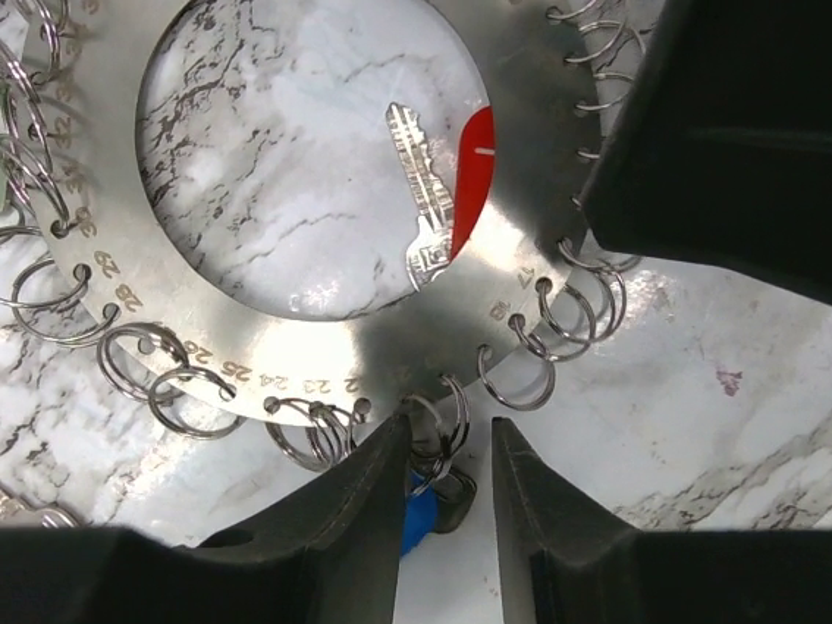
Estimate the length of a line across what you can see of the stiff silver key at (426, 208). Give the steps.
Actual size ≈ 4.2 cm
Edge pixels: (412, 110), (436, 275)
Apparent size = sqrt((436 - 412)^2 + (275 - 110)^2) = 167 px
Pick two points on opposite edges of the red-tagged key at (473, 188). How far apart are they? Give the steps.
Actual size ≈ 3.1 cm
Edge pixels: (470, 235), (480, 111)
Apparent size = sqrt((480 - 470)^2 + (235 - 111)^2) = 124 px
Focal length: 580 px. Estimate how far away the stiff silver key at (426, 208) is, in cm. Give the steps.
Depth = focal length * actual size / apparent size = 580 * 4.2 / 167 = 14.6 cm
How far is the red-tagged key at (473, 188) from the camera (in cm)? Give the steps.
Depth = focal length * actual size / apparent size = 580 * 3.1 / 124 = 14.5 cm
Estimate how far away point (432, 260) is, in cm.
15.1
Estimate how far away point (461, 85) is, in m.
0.145
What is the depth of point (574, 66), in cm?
14.3
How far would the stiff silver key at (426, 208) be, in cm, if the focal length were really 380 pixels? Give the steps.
Depth = focal length * actual size / apparent size = 380 * 4.2 / 167 = 9.6 cm
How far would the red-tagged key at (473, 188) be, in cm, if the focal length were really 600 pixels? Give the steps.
Depth = focal length * actual size / apparent size = 600 * 3.1 / 124 = 15.0 cm
